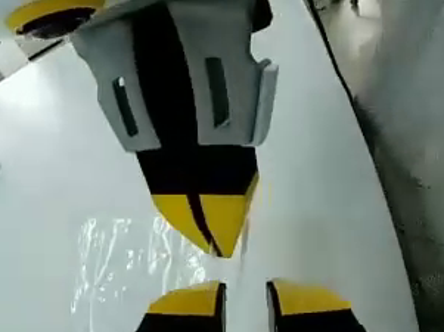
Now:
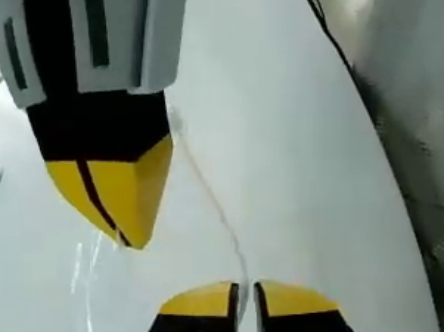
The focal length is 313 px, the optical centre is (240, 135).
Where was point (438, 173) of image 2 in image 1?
[430, 206]
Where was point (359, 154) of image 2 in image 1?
[355, 183]
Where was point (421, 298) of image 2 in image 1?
[406, 324]
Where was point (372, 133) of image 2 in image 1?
[369, 165]
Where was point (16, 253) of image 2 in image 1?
[7, 249]
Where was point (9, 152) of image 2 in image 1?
[8, 150]
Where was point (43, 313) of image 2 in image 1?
[29, 311]
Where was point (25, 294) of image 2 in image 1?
[12, 291]
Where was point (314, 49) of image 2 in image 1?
[319, 80]
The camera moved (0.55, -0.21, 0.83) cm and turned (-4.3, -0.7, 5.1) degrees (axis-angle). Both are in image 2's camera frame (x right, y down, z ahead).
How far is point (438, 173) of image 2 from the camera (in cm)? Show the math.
In image 1: (430, 206)
Lens distortion: too large to triangulate
Estimated depth ~ 18.9 cm
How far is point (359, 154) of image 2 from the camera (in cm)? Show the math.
In image 1: (355, 183)
Lens distortion: too large to triangulate
Estimated depth ~ 22.9 cm
